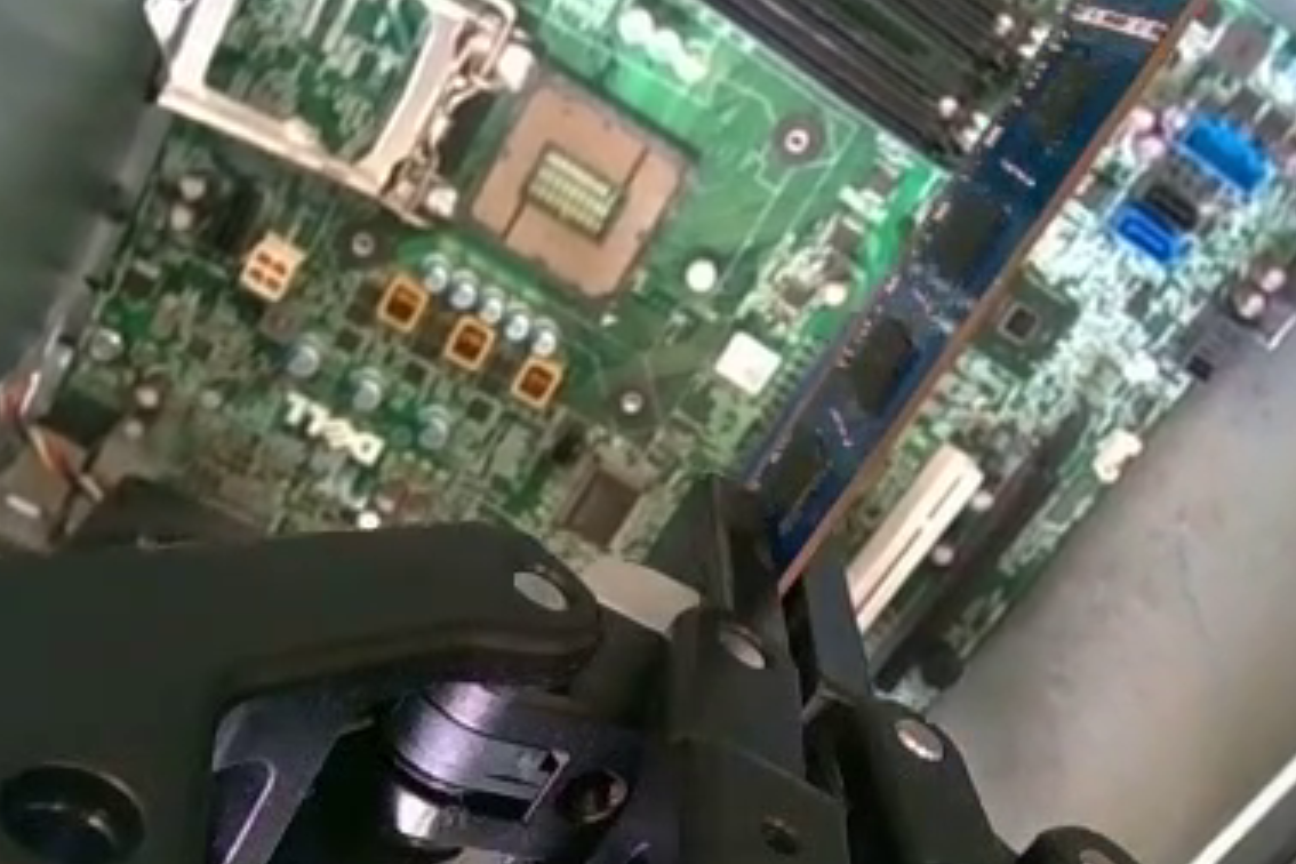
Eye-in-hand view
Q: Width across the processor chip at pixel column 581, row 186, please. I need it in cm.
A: The processor chip at pixel column 581, row 186 is roughly 4.0 centimeters across.
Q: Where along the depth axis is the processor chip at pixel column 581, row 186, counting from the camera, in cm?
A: The processor chip at pixel column 581, row 186 appears at a camera distance of 31.8 centimeters.
